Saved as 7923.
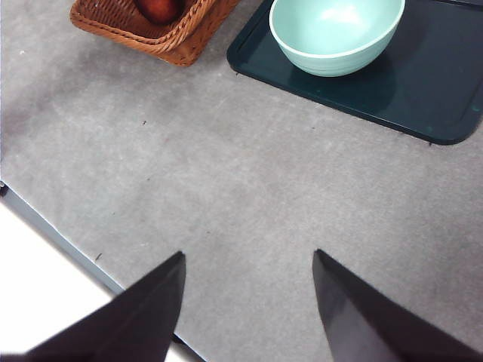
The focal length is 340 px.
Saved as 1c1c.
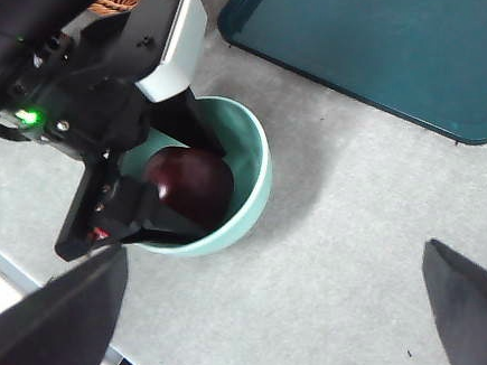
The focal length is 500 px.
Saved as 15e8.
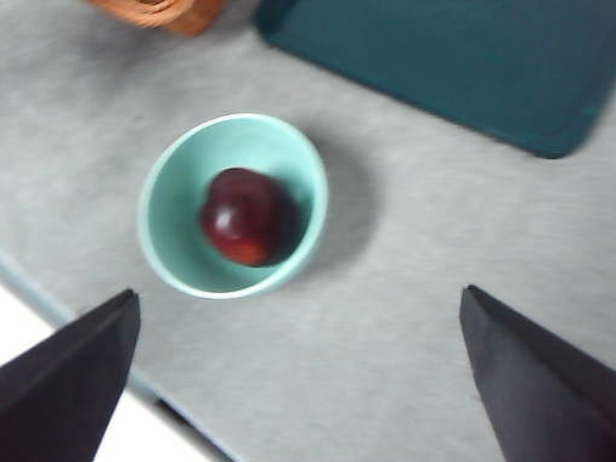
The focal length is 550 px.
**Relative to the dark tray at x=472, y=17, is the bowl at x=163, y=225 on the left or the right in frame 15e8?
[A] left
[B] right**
A

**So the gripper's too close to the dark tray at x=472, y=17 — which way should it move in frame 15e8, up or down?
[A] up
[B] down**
B

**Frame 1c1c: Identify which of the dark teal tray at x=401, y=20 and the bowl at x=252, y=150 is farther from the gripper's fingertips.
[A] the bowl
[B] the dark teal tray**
B

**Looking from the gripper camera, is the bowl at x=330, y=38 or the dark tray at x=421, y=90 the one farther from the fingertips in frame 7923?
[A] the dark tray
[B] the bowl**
B

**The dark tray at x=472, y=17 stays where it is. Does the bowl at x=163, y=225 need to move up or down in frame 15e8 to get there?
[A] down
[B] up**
B

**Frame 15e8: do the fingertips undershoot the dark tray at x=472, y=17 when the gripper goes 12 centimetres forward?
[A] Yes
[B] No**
A

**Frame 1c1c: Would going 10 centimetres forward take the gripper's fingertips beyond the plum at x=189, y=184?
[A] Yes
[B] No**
B

